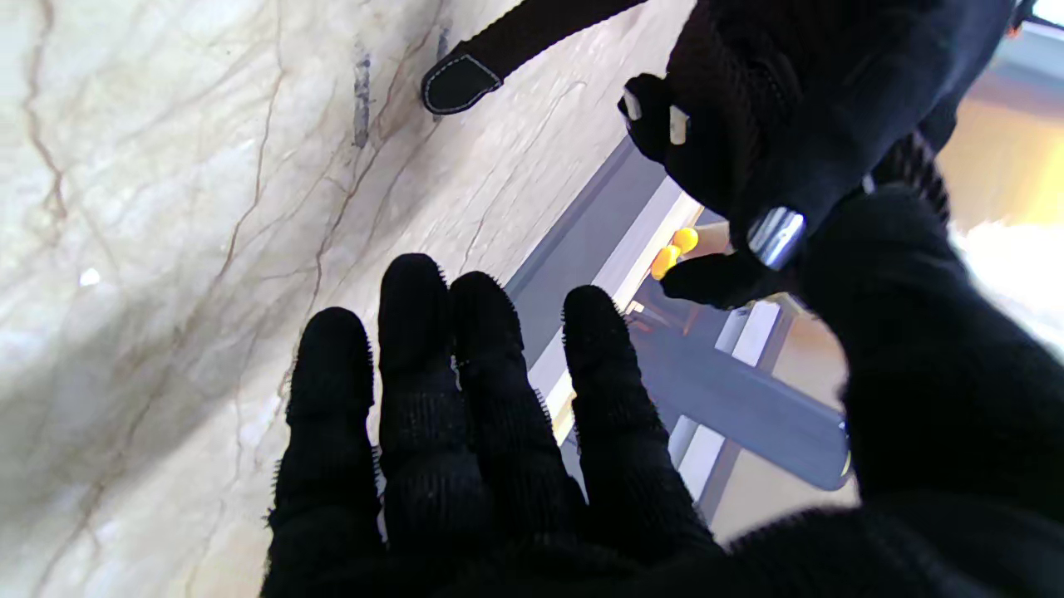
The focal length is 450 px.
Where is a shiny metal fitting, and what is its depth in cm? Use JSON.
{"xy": [774, 237], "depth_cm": 12.7}
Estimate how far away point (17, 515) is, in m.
0.153
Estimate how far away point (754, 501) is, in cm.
40.9
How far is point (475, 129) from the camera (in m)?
0.292
